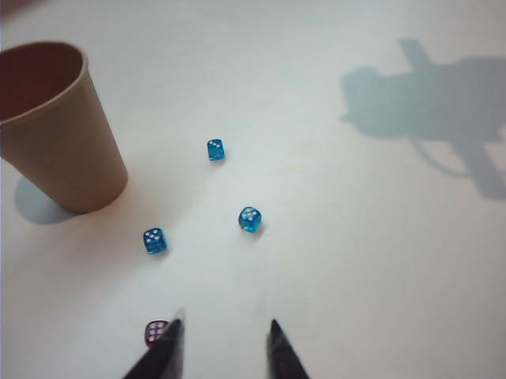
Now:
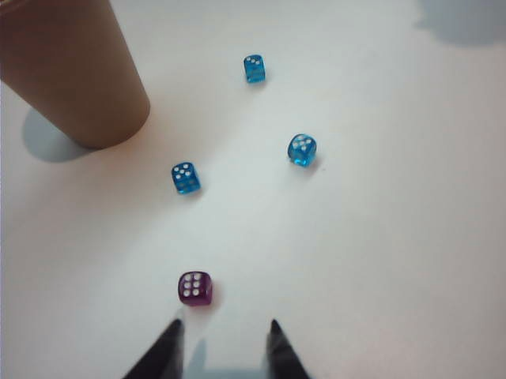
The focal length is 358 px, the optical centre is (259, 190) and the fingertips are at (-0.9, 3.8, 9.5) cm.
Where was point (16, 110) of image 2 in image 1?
[12, 178]
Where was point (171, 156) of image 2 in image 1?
[143, 221]
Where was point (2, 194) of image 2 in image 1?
[2, 251]
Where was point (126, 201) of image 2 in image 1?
[104, 260]
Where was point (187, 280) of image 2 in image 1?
[152, 327]
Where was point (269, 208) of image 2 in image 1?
[222, 267]
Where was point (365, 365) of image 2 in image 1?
out of view
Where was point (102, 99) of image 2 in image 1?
[89, 176]
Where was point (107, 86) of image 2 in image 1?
[94, 166]
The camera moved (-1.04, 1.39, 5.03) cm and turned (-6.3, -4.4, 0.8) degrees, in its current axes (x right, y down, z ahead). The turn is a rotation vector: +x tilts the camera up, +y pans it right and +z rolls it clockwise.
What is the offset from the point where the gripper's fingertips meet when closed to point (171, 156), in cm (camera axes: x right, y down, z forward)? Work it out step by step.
Same point in image 1: (143, 221)
Lens distortion: small
Without the rotation = (143, 221) rotated by (6.3, 4.4, -0.8) degrees = (173, 183)
Parallax in y = 183 - 156 = 27 px
Pixels from centre = 183 - 190 = -7 px
Depth = (focal length * move down - pixels from centre * move ahead) / parallax = (358 * 1.39 - (-7) * 5.03) / 27 = (497.62 - (-35.21)) / 27 = 532.83 / 27 = 19.7 cm
Right of the camera = (x - centre x) * depth / focal length = (171 - 259) * 19.7 / 358 = -4.8 cm
Down from the camera = (y - centre y) * depth / focal length = (156 - 190) * 19.7 / 358 = -1.9 cm
Offset = (right, down, depth) - fingertips = (-4.8, -1.9, 19.7) - (-0.9, 3.8, 9.5) = (-3.9, -5.7, 10.2) cm
Is that point where the fingertips would close? no
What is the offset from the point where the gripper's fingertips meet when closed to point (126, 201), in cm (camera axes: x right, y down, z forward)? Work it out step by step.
Same point in image 1: (104, 260)
Lens distortion: small
Without the rotation = (104, 260) rotated by (6.3, 4.4, -0.8) degrees = (138, 220)
Parallax in y = 220 - 201 = 19 px
Pixels from centre = 220 - 190 = 30 px
Depth = (focal length * move down - pixels from centre * move ahead) / parallax = (358 * 1.39 - 30 * 5.03) / 19 = (497.62 - 150.9) / 19 = 346.72 / 19 = 18.2 cm
Right of the camera = (x - centre x) * depth / focal length = (126 - 259) * 18.2 / 358 = -6.8 cm
Down from the camera = (y - centre y) * depth / focal length = (201 - 190) * 18.2 / 358 = 0.6 cm
Offset = (right, down, depth) - fingertips = (-6.8, 0.6, 18.2) - (-0.9, 3.8, 9.5) = (-5.9, -3.2, 8.7) cm
Is that point where the fingertips would close? no
